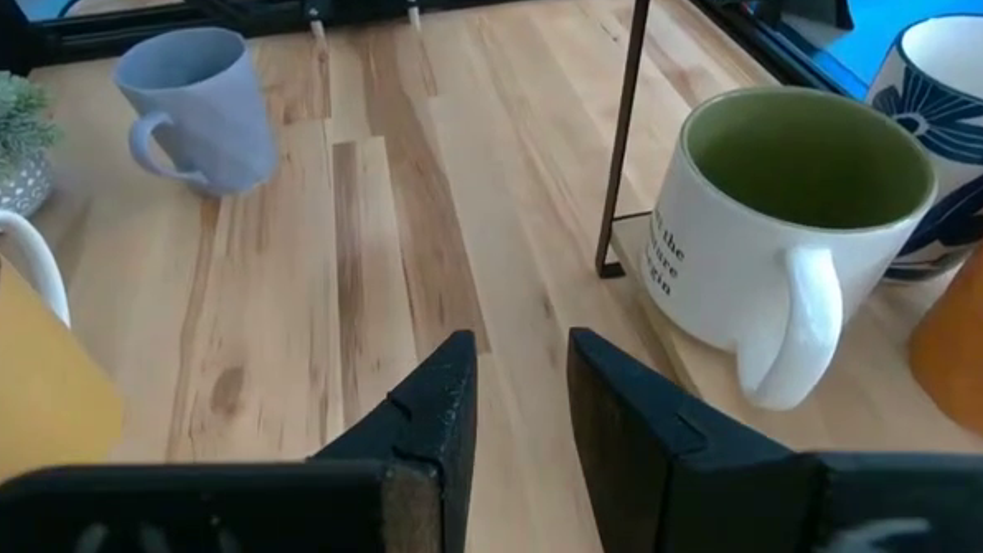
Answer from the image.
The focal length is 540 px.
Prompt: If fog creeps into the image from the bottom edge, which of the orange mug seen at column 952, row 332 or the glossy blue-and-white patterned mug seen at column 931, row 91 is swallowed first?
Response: the orange mug

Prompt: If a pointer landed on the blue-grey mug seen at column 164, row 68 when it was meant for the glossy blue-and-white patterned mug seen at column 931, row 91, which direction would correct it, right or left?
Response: right

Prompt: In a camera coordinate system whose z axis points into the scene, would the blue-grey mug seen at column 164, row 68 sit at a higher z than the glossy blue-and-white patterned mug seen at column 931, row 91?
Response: yes

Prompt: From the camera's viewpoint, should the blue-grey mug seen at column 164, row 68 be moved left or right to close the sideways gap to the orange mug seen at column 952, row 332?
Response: right

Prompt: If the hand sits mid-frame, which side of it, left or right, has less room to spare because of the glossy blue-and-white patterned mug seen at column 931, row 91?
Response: right

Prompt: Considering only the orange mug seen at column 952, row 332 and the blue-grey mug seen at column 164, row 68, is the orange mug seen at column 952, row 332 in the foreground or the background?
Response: the foreground

